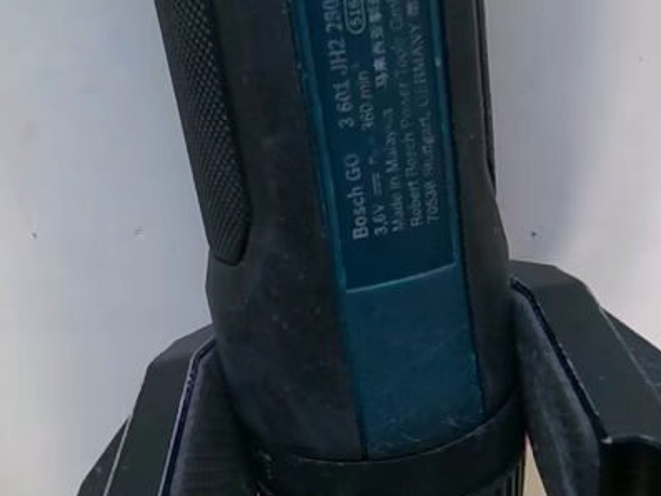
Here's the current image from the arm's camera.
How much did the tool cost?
The photo doesn't show what the tool cost, so I can't tell.
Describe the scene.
A dark handheld power tool with a blue-green label strip fills the middle of the view, seen close up. Black gripper fingers sit on either side of its lower part. Behind it is a plain, pale surface with a few small dark specks.
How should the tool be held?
Grip it firmly around its sturdy body, and avoid pressing any switch or touching the working tip.
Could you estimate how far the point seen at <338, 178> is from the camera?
The depth of the point seen at <338, 178> is 65 millimeters.
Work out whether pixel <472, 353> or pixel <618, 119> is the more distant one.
Looking at pixel <472, 353> and pixel <618, 119>, the one further back is pixel <618, 119>.
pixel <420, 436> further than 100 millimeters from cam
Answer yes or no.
no
